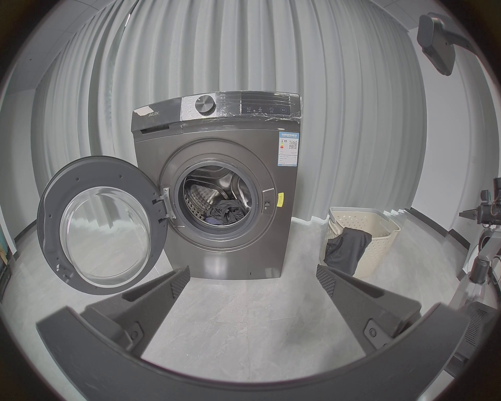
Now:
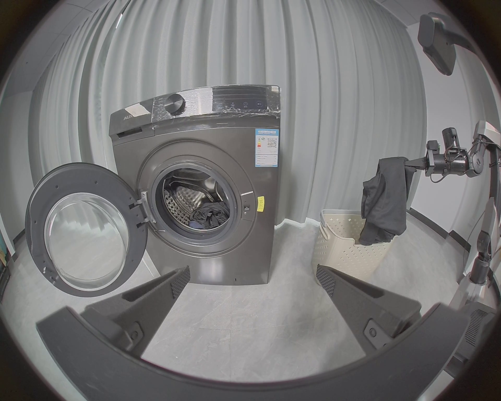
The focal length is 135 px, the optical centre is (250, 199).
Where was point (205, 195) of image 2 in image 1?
[219, 193]
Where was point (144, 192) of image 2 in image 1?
[166, 188]
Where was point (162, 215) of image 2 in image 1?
[183, 211]
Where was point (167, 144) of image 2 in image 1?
[194, 142]
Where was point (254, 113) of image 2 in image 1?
[279, 118]
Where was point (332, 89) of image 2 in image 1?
[338, 94]
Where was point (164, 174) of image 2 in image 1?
[189, 170]
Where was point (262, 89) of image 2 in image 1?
[285, 97]
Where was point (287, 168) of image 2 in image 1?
[298, 168]
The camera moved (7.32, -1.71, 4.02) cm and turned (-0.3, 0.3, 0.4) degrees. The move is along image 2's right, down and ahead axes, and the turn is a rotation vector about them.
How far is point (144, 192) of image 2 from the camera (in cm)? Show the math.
In image 1: (166, 188)
Lens distortion: too large to triangulate
Depth by eye ≈ 43.0 cm
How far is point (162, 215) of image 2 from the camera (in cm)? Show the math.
In image 1: (183, 211)
Lens distortion: too large to triangulate
Depth by eye ≈ 48.8 cm
